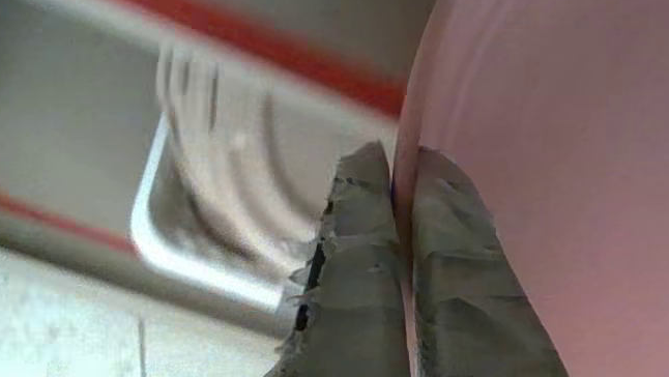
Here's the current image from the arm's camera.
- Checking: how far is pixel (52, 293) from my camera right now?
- 575 millimetres
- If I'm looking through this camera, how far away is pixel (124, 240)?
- 531 millimetres
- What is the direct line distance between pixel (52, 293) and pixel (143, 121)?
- 177 millimetres
